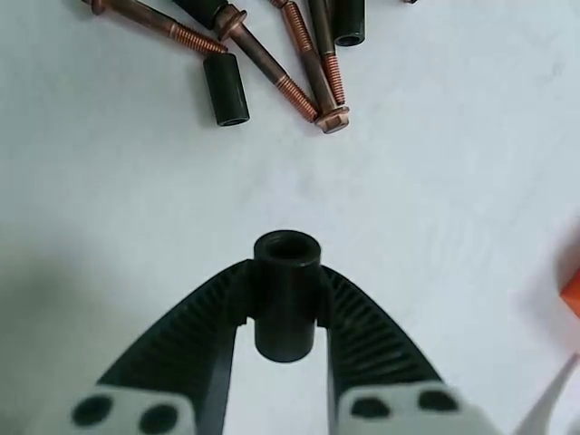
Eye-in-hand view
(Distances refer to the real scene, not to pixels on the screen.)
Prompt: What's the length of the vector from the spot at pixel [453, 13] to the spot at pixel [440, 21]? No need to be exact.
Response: 1 cm

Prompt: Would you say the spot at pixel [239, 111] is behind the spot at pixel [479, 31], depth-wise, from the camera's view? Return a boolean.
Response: False

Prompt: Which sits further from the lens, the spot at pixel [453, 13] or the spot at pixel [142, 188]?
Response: The spot at pixel [453, 13]

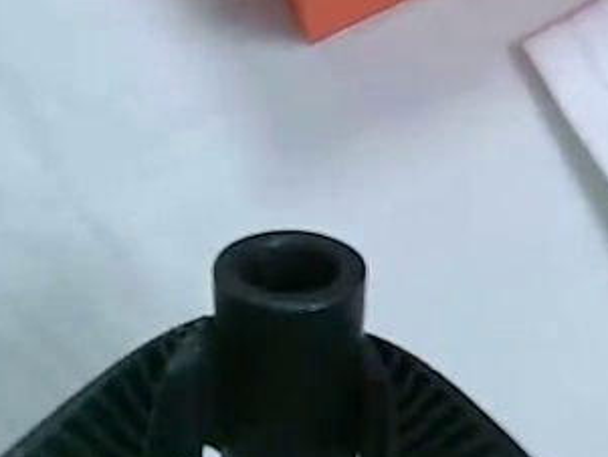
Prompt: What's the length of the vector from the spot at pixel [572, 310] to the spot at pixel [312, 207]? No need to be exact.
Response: 6 cm

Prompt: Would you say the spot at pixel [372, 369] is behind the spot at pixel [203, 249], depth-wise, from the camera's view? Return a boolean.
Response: False

